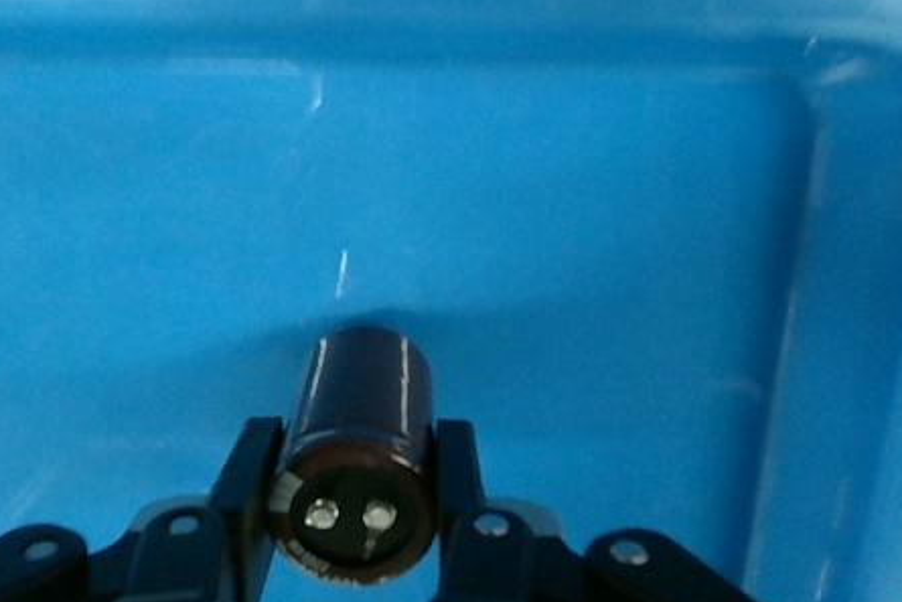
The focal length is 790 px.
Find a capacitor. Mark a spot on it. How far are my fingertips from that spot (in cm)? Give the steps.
Where the fingertips would meet: pixel (356, 494), depth: about 16.4 cm
Capacitor: pixel (359, 414), depth: about 14.1 cm
Ahead = object depth - fingertip depth = 14.1 - 16.4 = -2.3 cm
Right of the fingertips: about 0.2 cm
Down from the fingertips: about -2.3 cm
Straight-line distance = sqrt(ahead^2 + right^2 + down^2) = sqrt((-2.3)^2 + 0.2^2 + (-2.3)^2) = 3.3 cm
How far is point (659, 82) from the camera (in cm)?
16.9
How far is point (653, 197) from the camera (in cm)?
17.6
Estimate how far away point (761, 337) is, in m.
0.185
